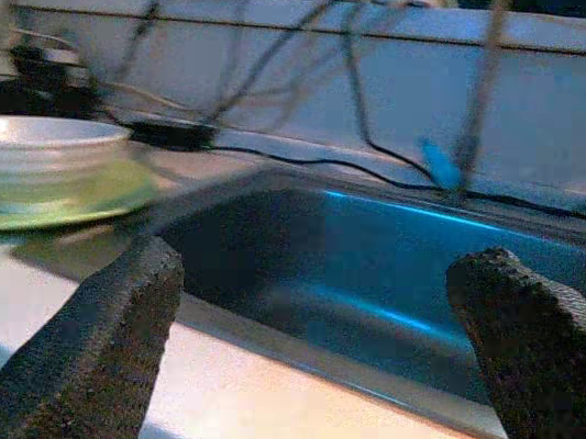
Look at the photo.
which nearer pixel (73,356) or pixel (291,437) - Pixel (73,356).
which nearer pixel (395,160) or pixel (505,391) - Pixel (505,391).
which nearer pixel (457,431) or pixel (350,12) - Pixel (457,431).
